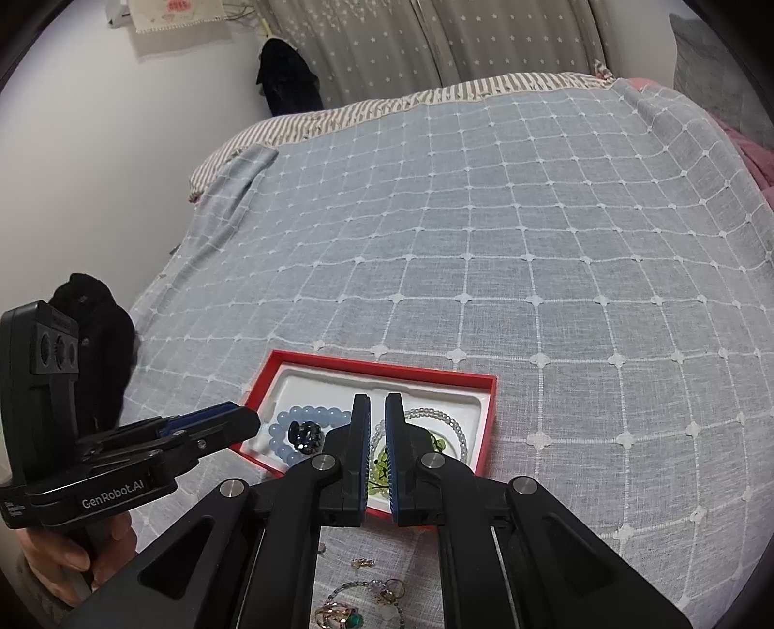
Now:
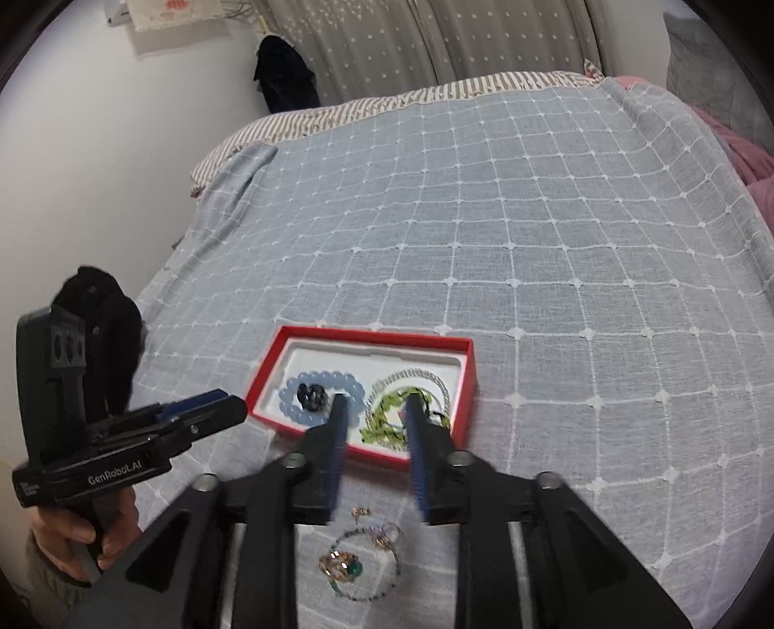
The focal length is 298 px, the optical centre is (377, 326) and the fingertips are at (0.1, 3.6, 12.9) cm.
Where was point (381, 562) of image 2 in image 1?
[383, 616]
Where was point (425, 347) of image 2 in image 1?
[438, 383]
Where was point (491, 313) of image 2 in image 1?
[511, 336]
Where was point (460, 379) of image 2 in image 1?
[480, 424]
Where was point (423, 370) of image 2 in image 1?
[435, 410]
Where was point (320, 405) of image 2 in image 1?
[315, 447]
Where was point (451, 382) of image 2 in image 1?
[468, 426]
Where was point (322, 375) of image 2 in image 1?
[317, 411]
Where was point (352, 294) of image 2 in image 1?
[353, 312]
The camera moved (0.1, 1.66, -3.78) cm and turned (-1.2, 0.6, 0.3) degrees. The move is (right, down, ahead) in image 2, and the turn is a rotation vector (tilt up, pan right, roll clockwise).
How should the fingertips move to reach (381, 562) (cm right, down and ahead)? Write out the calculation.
Same point in image 1: (383, 616)
Lens distortion: too large to triangulate
Depth by eye ≈ 16.6 cm
Right of the camera ≈ 0.2 cm
Down from the camera ≈ 17.1 cm
From the fingertips = (right, down, depth) − fingertips = (0.2, 17.1, 16.6) − (0.1, 3.6, 12.9) = (0.1, 13.5, 3.7) cm
Would closing now pinch that exact spot? no
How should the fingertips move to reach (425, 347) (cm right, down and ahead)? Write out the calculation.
Same point in image 1: (438, 383)
Lens distortion: small
With the camera's turn undone = (438, 383) rotated by (1.2, -0.6, -0.3) degrees = (435, 376)
Disparity in y = 376 − 347 = 29 px
Pixels from centre = 376 − 326 = 50 px
Depth = (focal length × move down − pixels from centre × move ahead) ÷ disparity = (298 × 1.66 − 50 × (-3.78)) ÷ 29 = (494.68 − (-189)) ÷ 29 = 683.68 ÷ 29 = 23.6 cm
Right of the camera = (x − centre x) × depth ÷ focal length = (425 − 377) × 23.6 ÷ 298 = 3.8 cm
Down from the camera = (y − centre y) × depth ÷ focal length = (347 − 326) × 23.6 ÷ 298 = 1.7 cm
From the fingertips = (right, down, depth) − fingertips = (3.8, 1.7, 23.6) − (0.1, 3.6, 12.9) = (3.7, -1.9, 10.7) cm
Would closing now pinch that exact spot? no
